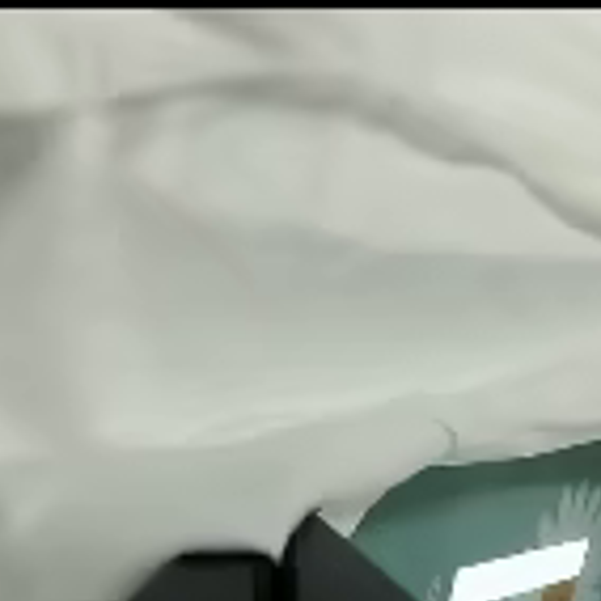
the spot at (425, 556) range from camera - 41.0 cm
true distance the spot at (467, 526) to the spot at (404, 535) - 4.7 cm
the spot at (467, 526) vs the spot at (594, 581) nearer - the spot at (467, 526)
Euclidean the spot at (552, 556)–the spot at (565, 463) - 4.9 cm
